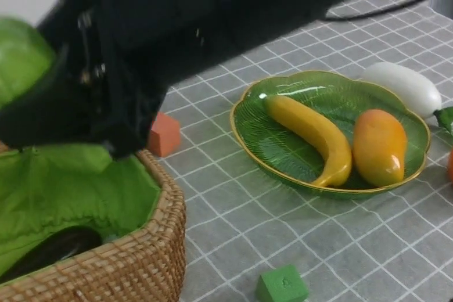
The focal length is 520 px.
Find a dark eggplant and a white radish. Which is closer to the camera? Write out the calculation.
Dark eggplant: pixel (50, 253), depth ≈ 46.7 cm
White radish: pixel (401, 86), depth ≈ 77.7 cm
Compare the depths: 46.7 < 77.7
Answer: dark eggplant
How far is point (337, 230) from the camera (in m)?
0.599
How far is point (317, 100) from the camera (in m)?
0.738
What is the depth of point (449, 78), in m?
0.861
